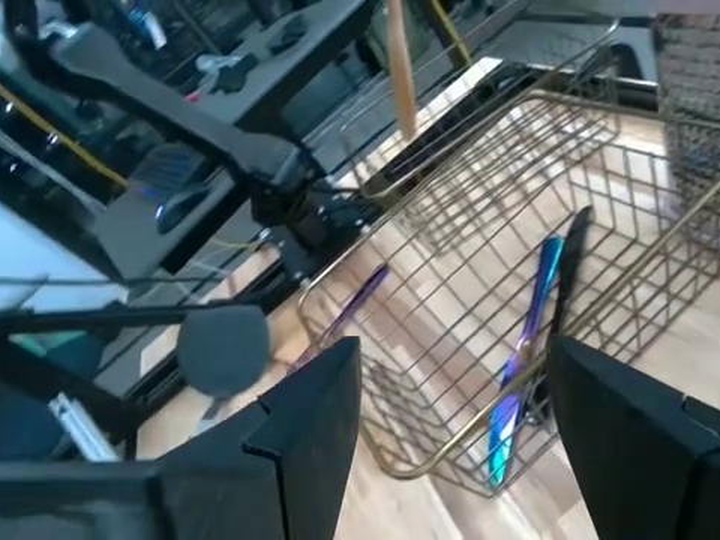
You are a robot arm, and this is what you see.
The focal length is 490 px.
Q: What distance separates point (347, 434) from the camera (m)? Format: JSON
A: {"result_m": 0.090}
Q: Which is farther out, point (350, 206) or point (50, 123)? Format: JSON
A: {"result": "point (50, 123)"}
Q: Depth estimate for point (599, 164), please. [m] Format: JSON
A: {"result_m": 0.480}
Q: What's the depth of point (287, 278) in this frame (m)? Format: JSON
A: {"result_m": 0.671}
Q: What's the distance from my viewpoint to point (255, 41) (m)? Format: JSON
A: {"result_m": 1.228}
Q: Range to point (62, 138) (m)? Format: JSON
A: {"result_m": 3.065}
